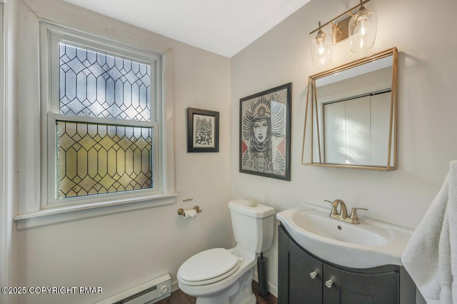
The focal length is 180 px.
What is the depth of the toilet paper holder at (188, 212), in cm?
175.6
